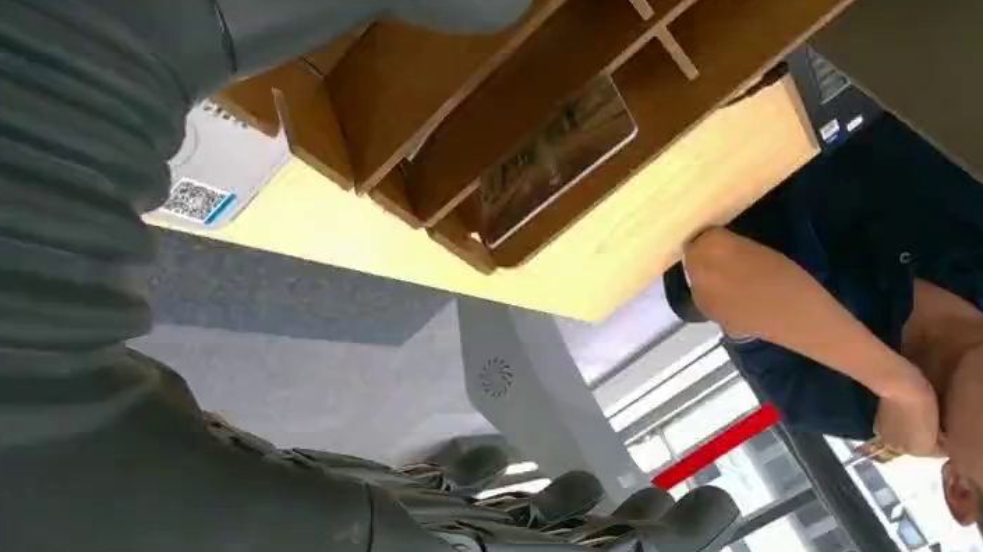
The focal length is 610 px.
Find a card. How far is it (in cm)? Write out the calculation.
Pixel: (554, 159)
Endpoints: (478, 213), (623, 100)
Apparent size = √((623 - 478)² + (213 - 100)²) = 184 px
True size ≈ 5.8 cm
Distance = focal length × true size / apparent size = 610 × 5.8 / 184 = 19.2 cm
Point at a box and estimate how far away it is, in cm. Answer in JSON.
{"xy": [400, 119], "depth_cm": 19.6}
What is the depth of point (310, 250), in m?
0.387
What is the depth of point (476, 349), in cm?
144.6
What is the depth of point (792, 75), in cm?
44.5
